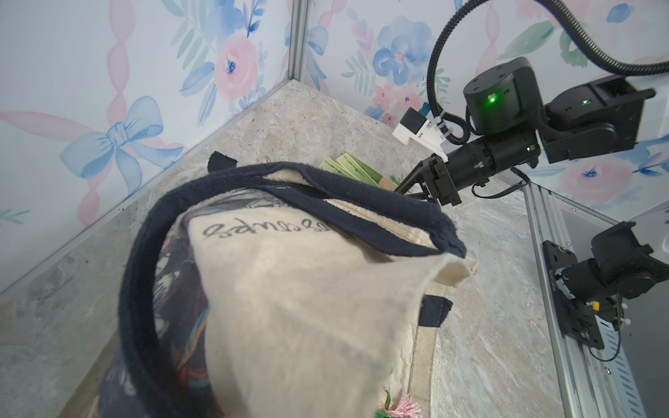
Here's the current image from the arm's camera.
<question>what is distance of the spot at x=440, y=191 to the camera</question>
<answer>Roughly 34.1 cm from the viewpoint.</answer>
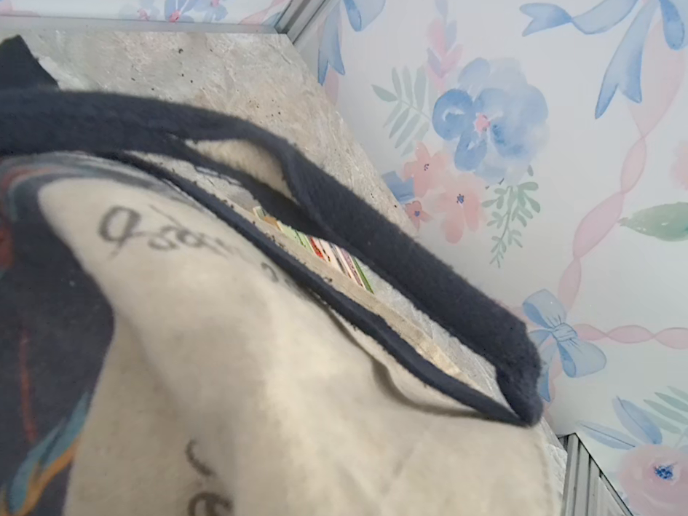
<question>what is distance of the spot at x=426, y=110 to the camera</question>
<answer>Roughly 70.3 cm from the viewpoint.</answer>
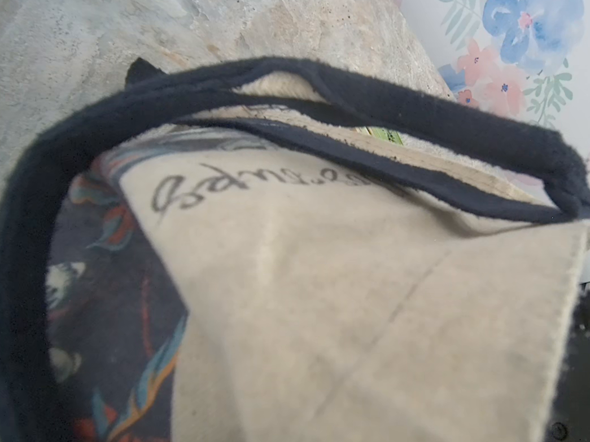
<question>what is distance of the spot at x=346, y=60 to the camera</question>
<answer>Roughly 48.7 cm from the viewpoint.</answer>
